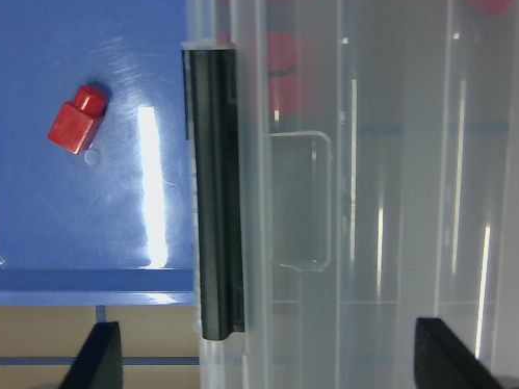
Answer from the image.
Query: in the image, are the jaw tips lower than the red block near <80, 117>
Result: Yes.
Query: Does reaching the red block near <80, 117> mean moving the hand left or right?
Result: The answer is left.
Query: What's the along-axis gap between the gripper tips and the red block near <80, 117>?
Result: 10.4 inches.
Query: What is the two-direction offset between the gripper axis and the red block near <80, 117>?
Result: It's 5.6 inches to the left and 2.5 inches up in the gripper's frame.
